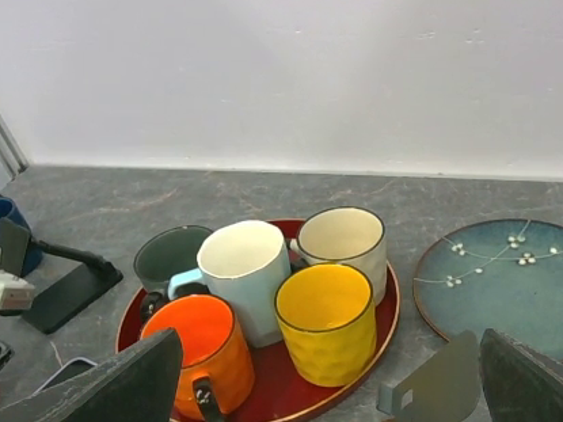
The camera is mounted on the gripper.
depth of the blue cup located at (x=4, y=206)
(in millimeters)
The camera is 701mm from the blue cup located at (x=4, y=206).

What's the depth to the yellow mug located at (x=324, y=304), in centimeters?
Around 51.3cm.

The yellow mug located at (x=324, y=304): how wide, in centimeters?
Just about 8.4cm.

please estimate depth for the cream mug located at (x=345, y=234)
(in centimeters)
That's 55.1cm.

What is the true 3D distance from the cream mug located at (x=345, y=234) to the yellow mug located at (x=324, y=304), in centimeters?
Looks like 8.2cm.

